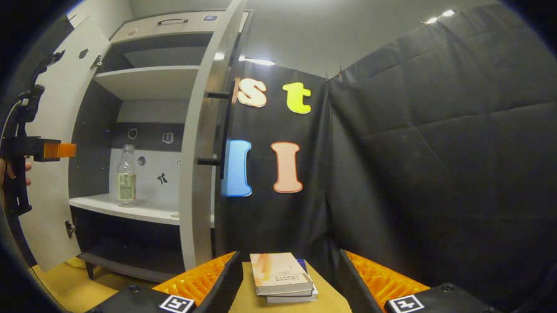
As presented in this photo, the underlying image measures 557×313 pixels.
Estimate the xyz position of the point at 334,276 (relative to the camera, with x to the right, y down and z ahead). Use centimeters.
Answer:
(31.8, 78.1, 91.9)

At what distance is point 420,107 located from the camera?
647 mm

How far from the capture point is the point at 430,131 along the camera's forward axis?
1.981 ft

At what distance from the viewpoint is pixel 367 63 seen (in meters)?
0.95

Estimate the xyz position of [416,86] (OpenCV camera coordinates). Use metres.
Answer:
(0.594, -0.367, 0.661)

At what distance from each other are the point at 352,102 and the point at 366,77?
0.19 meters

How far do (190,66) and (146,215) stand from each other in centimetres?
50.3

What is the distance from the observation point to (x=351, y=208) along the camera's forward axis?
36.57 inches

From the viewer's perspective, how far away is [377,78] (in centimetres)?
88.0

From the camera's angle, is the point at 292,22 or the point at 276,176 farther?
the point at 292,22

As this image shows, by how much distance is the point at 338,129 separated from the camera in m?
1.13

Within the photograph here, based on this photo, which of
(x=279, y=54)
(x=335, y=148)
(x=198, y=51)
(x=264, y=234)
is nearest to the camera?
(x=198, y=51)

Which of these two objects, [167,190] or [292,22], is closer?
[167,190]

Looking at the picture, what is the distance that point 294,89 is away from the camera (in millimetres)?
1230

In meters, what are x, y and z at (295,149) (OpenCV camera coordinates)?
(0.098, -0.046, 1.118)

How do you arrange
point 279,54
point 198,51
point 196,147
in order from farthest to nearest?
point 279,54 → point 198,51 → point 196,147

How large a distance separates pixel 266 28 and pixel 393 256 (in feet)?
6.36

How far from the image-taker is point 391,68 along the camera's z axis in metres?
0.79

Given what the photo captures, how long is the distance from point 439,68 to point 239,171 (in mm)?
1044

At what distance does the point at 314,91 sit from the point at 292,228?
1012mm

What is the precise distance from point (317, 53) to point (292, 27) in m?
0.35

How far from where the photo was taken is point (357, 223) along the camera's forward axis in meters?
0.88
